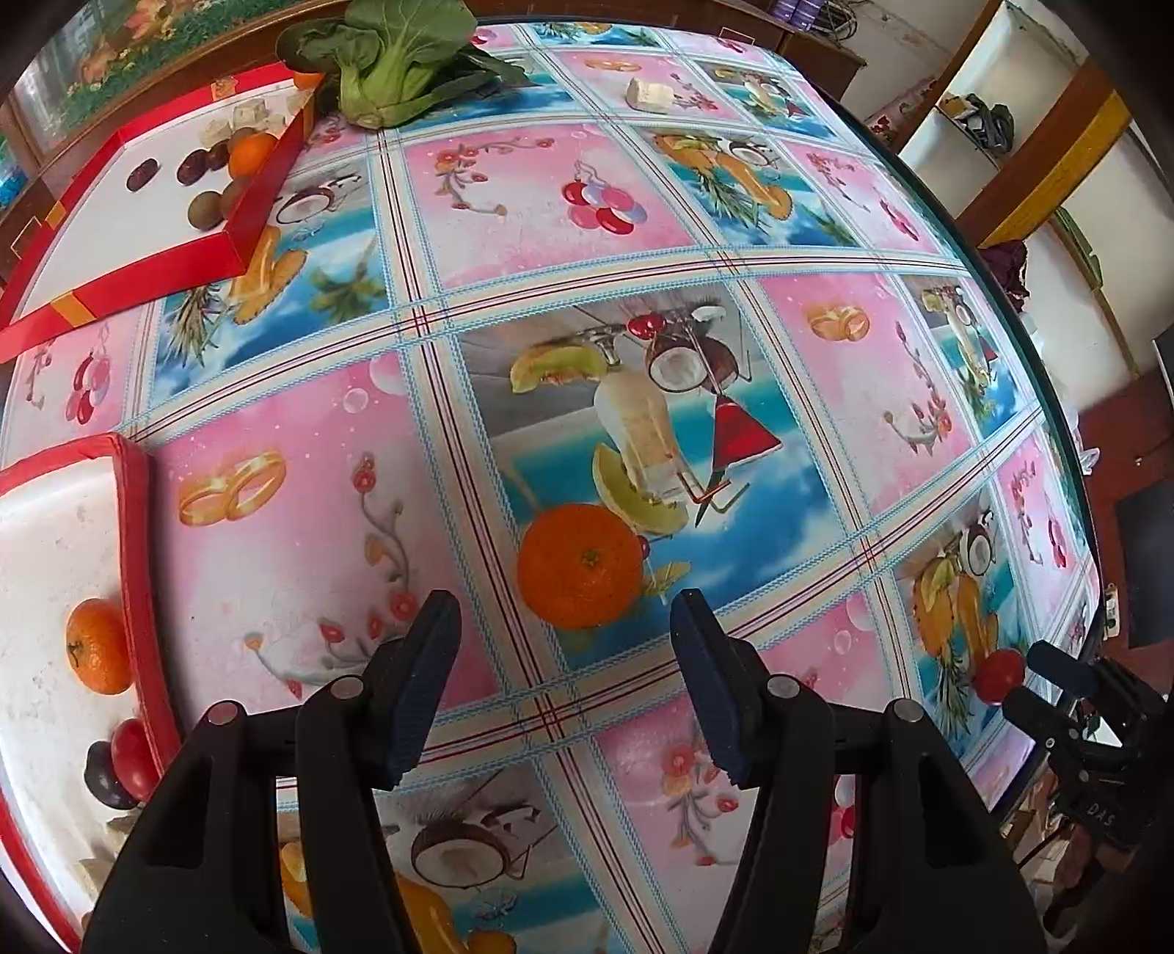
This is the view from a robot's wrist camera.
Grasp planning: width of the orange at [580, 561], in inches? Around 1.3 inches
